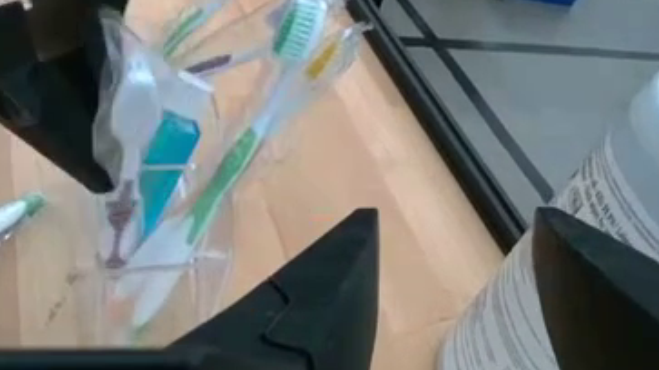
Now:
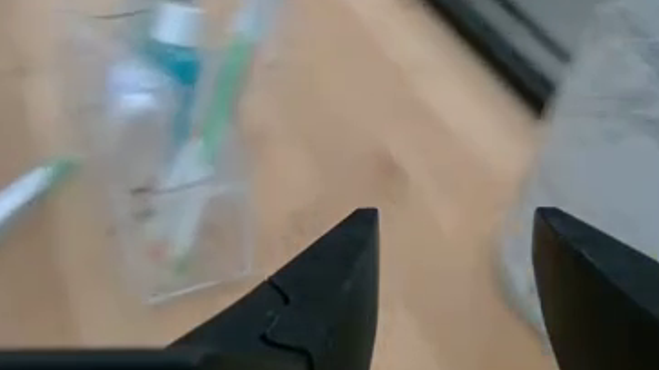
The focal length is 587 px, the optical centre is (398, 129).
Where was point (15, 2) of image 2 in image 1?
hidden
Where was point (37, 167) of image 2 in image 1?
[11, 202]
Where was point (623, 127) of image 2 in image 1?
hidden
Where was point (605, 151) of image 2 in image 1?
hidden
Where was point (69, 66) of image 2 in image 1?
hidden
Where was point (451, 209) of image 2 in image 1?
[402, 313]
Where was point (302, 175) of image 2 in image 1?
[269, 254]
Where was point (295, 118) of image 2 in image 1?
[270, 195]
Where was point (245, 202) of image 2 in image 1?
[211, 273]
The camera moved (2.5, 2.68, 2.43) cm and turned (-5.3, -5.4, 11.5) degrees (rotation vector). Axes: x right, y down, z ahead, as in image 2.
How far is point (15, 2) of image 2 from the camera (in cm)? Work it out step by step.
In image 1: hidden, so can't triangulate
Depth by eye ≈ 42.2 cm
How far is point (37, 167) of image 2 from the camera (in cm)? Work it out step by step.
In image 1: (11, 202)
Lens distortion: small
Without the rotation = (11, 202) rotated by (5.3, 5.4, -11.5) degrees = (105, 211)
Disparity in x = 105 - 37 = 68 px
Pixels from centre = 105 - 398 = -293 px
Depth = (focal length × move right - pixels from centre × move ahead) / disparity = (587 × 2.5 - (-293) × 2.43) / 68 = (1467.5 - (-711.99)) / 68 = 2179.49 / 68 = 32.1 cm
